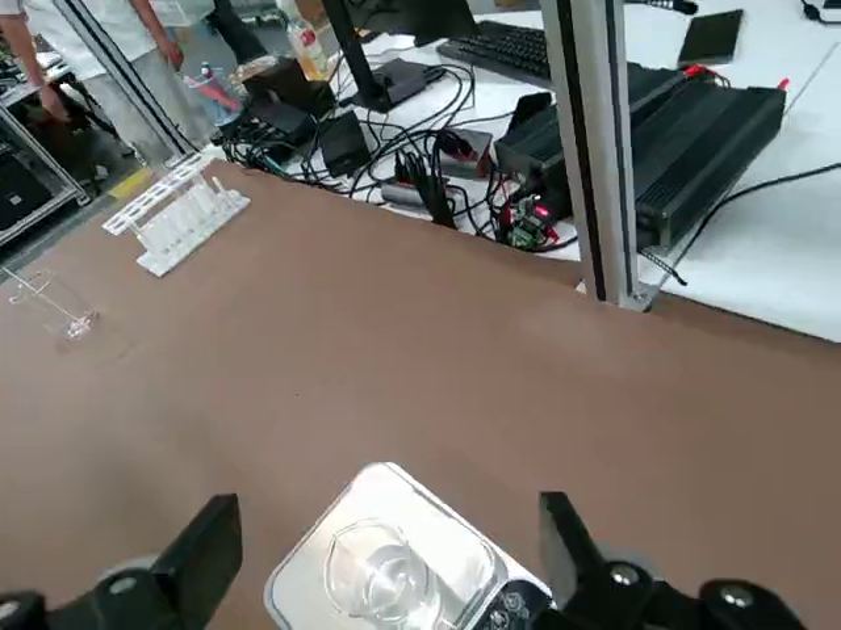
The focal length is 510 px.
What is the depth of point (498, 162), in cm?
74.6
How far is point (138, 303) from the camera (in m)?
0.85
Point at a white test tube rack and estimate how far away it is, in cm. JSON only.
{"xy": [200, 206], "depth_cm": 92.3}
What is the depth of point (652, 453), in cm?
41.0
